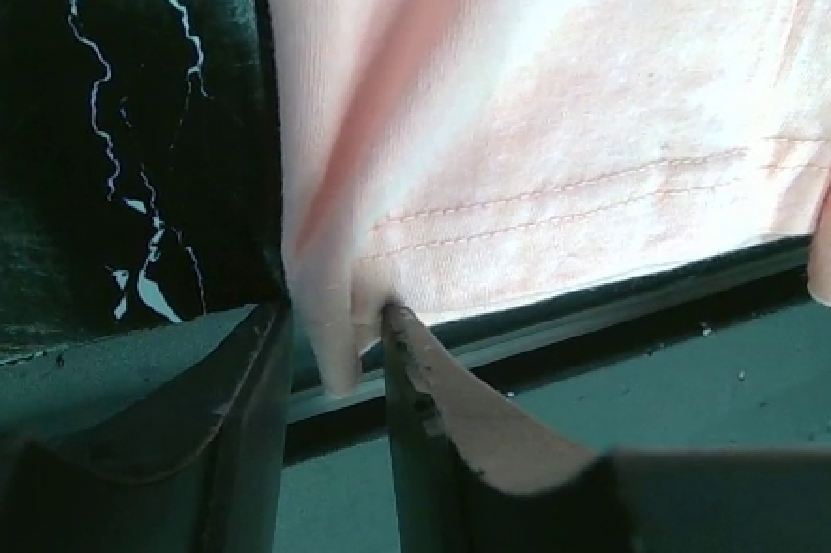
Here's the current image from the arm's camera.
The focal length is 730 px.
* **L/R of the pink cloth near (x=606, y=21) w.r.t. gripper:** Right.
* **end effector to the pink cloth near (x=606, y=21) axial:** 3.3 cm.
